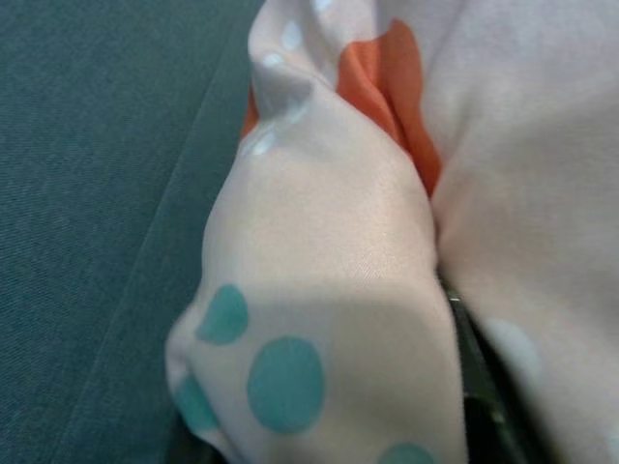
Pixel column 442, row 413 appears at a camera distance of 59 millimetres.
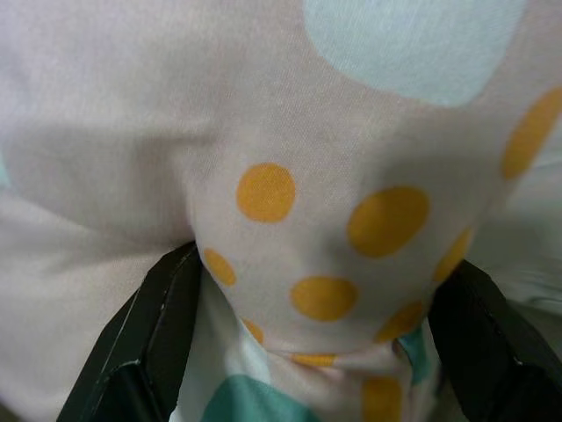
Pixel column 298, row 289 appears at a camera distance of 76 millimetres.
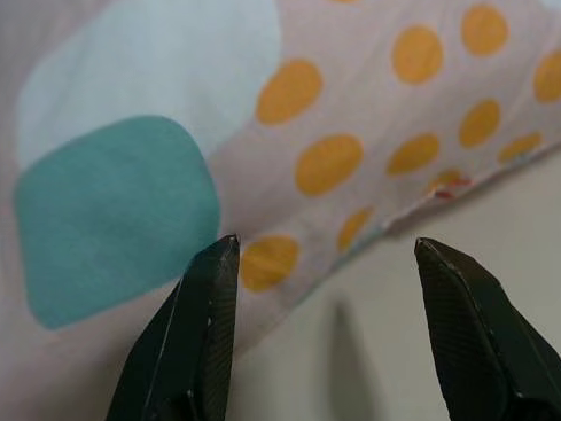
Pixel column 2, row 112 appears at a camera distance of 109 millimetres.
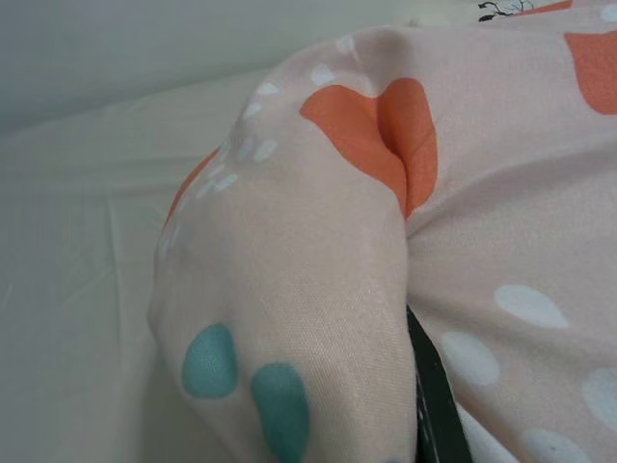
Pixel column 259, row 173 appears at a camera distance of 95 millimetres.
